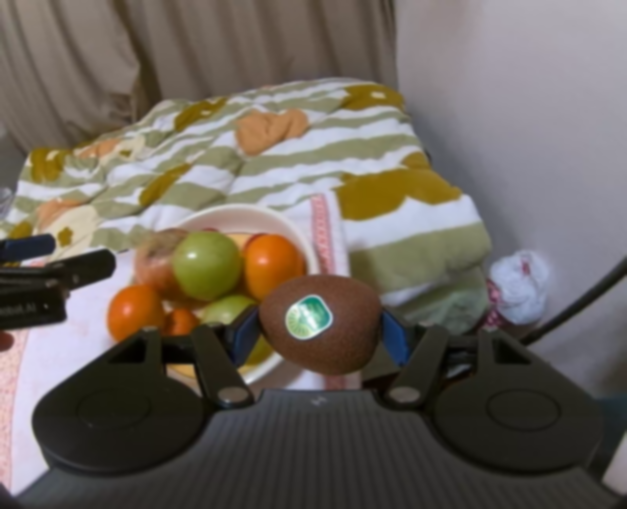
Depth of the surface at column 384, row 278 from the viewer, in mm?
422 millimeters.
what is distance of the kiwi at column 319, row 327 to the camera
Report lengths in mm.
116 millimeters.
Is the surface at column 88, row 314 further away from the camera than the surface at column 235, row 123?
No.
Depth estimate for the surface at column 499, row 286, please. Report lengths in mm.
524 millimeters.
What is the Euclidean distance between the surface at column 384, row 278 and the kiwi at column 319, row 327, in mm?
322 millimeters.
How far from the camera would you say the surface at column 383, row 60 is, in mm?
1035 millimeters.
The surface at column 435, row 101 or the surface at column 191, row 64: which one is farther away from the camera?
The surface at column 191, row 64.
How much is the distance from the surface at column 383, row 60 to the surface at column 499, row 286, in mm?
1006 millimeters.
